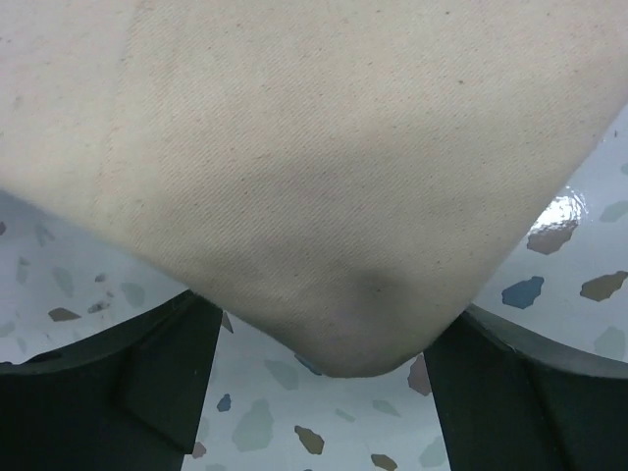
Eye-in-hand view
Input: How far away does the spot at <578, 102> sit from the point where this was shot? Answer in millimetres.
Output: 85
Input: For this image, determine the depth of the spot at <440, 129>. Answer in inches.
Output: 3.4
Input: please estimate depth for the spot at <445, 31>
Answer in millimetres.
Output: 84
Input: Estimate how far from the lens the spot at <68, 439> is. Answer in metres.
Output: 0.062
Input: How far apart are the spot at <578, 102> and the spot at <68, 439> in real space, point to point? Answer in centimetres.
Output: 11.9
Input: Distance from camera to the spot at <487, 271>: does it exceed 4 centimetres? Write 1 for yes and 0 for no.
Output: 1
